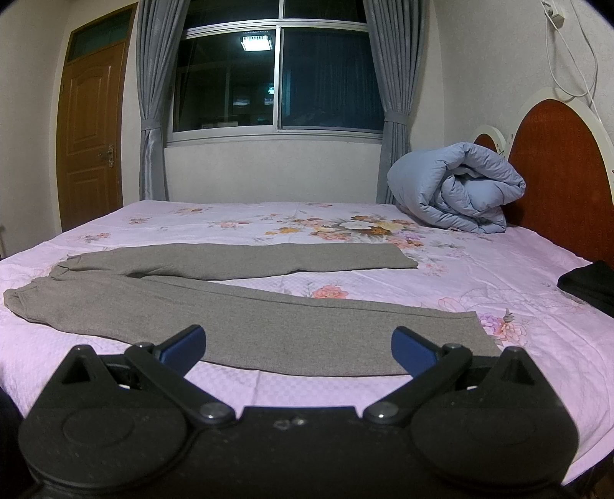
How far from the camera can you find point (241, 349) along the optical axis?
328 mm

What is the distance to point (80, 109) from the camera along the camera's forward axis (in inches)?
64.67

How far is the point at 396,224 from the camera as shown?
1001 mm

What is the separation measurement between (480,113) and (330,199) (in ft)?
3.87

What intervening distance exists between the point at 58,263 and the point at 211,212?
29.14 inches

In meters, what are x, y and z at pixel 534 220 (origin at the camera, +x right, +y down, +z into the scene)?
(0.951, -0.172, 0.871)

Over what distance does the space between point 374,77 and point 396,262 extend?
1791mm

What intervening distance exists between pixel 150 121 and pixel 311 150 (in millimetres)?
1175

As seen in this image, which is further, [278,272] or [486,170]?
[486,170]

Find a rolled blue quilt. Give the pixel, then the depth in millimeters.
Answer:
[456,187], 916 millimeters

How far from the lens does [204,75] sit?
68.24 inches

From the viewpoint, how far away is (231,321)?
0.38m

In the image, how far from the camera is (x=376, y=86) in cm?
176.1

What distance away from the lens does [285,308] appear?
1.396 feet

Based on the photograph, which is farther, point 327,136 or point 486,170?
point 327,136

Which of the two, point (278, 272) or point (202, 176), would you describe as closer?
point (278, 272)

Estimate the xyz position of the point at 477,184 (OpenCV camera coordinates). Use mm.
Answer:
(669, -299, 913)

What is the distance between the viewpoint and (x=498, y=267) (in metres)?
0.60
